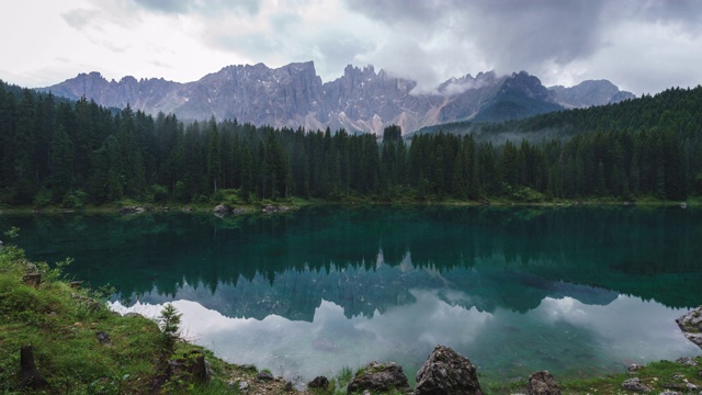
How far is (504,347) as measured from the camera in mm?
20359

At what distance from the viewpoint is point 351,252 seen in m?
50.5

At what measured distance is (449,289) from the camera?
3362 cm

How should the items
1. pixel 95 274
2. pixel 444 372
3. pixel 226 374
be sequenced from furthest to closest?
pixel 95 274 > pixel 226 374 > pixel 444 372

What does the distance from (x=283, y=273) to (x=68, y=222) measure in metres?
60.8

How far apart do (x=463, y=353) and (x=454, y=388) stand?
24.4 feet

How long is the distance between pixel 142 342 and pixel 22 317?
4.00 metres

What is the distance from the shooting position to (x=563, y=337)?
21.8 m

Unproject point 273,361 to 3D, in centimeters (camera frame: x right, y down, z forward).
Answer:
(-410, 869, 1852)

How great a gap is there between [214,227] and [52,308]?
60.0 m

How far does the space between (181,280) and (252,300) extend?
9.58 meters

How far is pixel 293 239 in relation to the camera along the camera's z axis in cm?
5922

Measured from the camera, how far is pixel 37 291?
14.6 metres

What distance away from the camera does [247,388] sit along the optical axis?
1373 centimetres

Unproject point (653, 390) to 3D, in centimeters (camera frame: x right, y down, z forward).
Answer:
(1211, 772, 1400)

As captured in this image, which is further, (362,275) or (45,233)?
(45,233)

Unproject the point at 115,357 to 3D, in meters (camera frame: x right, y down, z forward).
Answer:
(-8.13, 5.52, 12.07)

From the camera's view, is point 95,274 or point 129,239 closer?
point 95,274

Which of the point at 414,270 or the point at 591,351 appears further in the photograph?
the point at 414,270

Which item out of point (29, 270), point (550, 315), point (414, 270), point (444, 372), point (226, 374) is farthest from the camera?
point (414, 270)

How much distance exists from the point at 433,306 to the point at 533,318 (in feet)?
23.8

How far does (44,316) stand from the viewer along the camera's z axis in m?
13.1

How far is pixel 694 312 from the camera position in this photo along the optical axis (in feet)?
80.2
